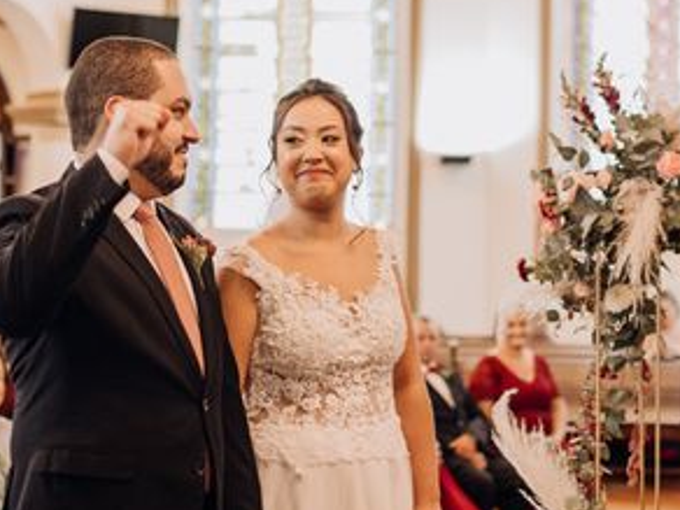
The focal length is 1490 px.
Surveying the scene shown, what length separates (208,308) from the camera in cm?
263

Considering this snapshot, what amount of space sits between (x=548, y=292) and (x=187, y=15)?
8.37 metres

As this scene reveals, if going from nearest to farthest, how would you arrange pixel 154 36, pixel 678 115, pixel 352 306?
pixel 352 306 → pixel 678 115 → pixel 154 36

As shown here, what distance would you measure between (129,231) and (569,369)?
25.8 ft

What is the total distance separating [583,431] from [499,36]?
784cm

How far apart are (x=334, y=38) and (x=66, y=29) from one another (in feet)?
7.12

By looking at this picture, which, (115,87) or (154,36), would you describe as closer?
(115,87)

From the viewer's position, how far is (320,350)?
3110 mm

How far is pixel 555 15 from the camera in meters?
11.5

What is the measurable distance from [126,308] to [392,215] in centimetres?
940

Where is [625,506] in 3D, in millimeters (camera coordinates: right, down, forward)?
(1710, 1504, 9077)

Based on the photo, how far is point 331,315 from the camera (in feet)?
10.3

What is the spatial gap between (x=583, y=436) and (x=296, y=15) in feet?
27.6

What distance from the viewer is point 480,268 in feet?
37.8

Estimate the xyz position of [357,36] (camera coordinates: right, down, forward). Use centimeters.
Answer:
(14, -177, 1200)

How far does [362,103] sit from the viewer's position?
11885 mm

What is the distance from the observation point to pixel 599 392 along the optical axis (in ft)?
13.1

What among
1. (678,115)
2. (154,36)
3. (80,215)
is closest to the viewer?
(80,215)

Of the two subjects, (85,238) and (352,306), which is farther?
(352,306)

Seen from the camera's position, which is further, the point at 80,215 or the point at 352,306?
the point at 352,306

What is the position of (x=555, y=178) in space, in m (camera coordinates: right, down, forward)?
(0.57, -0.21, 3.97)

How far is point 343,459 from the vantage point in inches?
122

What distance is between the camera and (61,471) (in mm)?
2364
